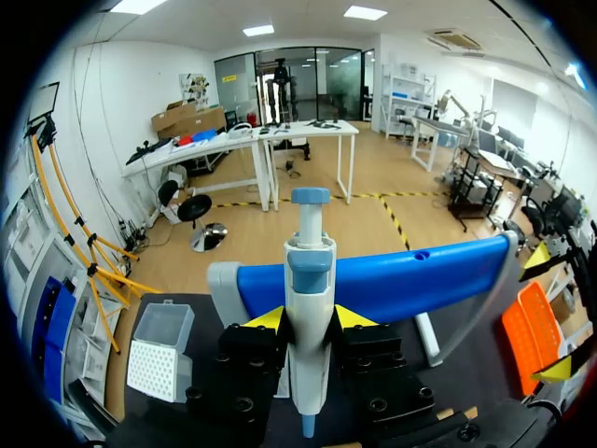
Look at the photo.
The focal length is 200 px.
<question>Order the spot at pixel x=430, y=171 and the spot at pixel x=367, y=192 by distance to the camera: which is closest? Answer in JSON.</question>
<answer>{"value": "spot at pixel x=367, y=192"}</answer>
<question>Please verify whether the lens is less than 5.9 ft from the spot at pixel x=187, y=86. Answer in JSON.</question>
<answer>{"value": false}</answer>
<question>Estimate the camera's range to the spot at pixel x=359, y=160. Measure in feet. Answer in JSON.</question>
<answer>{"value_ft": 9.0}</answer>
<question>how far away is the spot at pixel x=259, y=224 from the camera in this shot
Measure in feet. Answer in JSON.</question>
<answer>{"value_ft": 5.8}</answer>
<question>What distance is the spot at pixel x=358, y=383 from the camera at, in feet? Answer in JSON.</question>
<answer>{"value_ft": 0.2}</answer>
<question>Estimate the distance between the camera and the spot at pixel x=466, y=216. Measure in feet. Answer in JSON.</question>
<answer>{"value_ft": 5.6}</answer>
